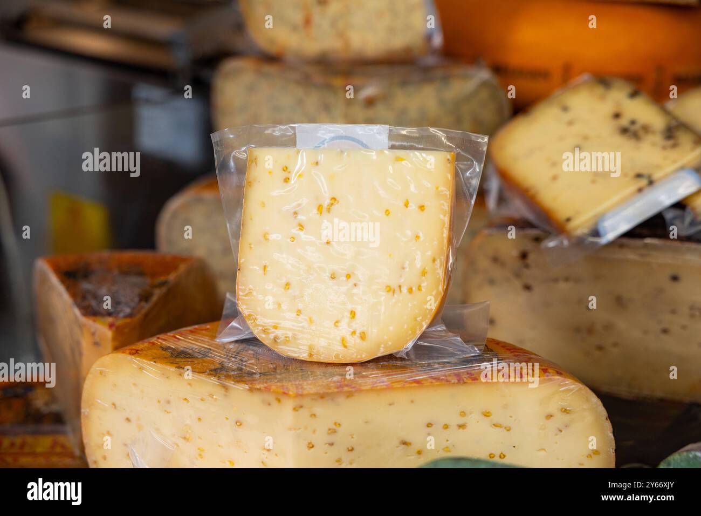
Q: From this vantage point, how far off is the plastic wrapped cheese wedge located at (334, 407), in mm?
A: The camera is 550 mm from the plastic wrapped cheese wedge located at (334, 407).
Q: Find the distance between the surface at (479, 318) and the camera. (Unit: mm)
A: That's 608 mm.
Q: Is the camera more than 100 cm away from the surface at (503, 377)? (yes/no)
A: no
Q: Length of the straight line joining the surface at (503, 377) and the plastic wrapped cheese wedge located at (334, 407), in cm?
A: It's about 8.5 cm.
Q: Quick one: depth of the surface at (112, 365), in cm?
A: It's about 58.7 cm away.
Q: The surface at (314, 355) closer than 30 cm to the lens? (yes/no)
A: no
